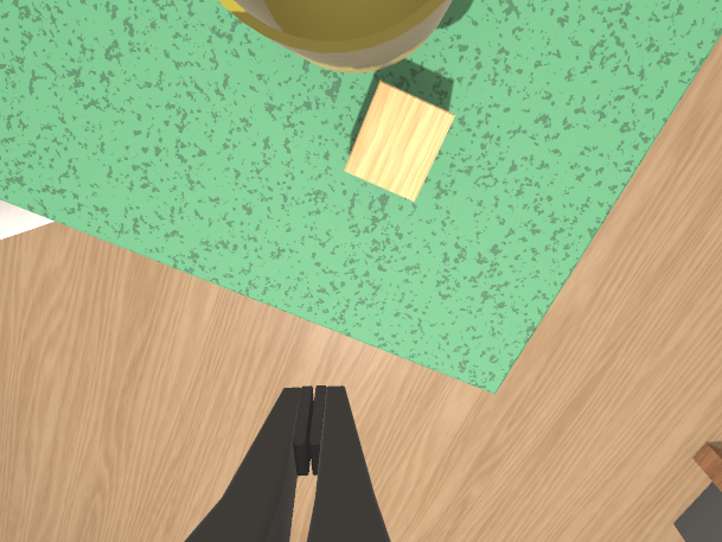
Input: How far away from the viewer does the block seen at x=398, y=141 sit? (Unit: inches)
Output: The block seen at x=398, y=141 sits about 7.3 in away.
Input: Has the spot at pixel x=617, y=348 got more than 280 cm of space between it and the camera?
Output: no
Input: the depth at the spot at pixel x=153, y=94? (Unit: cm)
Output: Roughly 21.1 cm from the viewpoint.
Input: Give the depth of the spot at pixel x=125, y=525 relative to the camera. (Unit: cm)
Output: Roughly 150.1 cm.
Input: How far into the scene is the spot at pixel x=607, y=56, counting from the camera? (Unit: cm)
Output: I'd estimate 19.2 cm.
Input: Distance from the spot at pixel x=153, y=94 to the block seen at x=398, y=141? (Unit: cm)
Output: Roughly 12.2 cm in a straight line.
